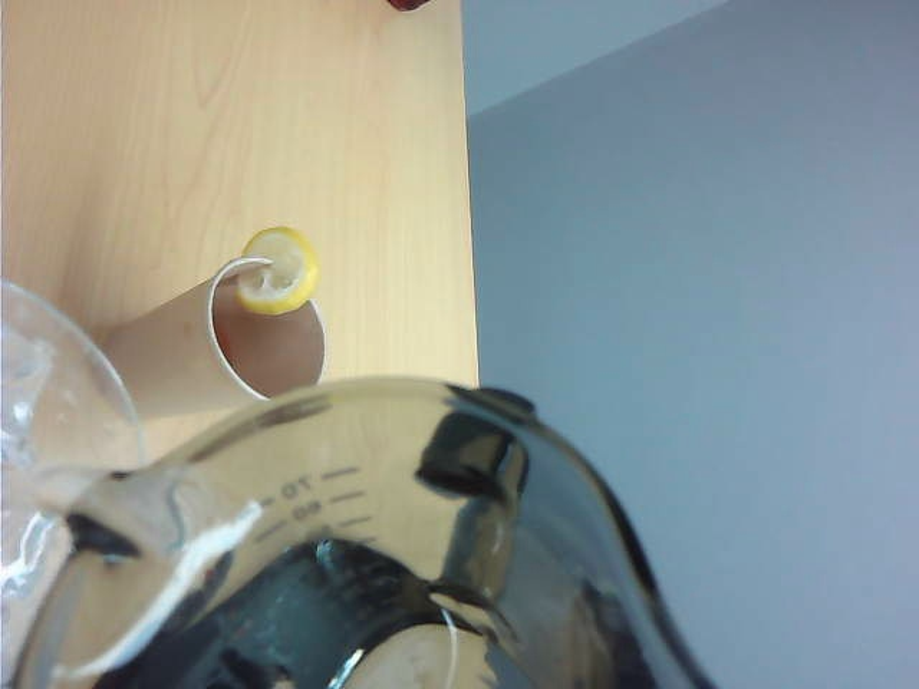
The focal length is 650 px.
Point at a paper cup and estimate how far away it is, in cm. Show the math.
Pixel: (198, 355)
Edge pixels: (189, 291), (251, 401)
Span in pixels = sqrt((251 - 189)^2 + (401 - 291)^2) = 126 px
True span ≈ 5.8 cm
Depth = focal length * true span / span in pixels = 650 * 5.8 / 126 = 29.9 cm
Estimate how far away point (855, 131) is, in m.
1.558
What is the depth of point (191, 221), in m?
0.407
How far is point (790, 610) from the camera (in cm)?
128.3
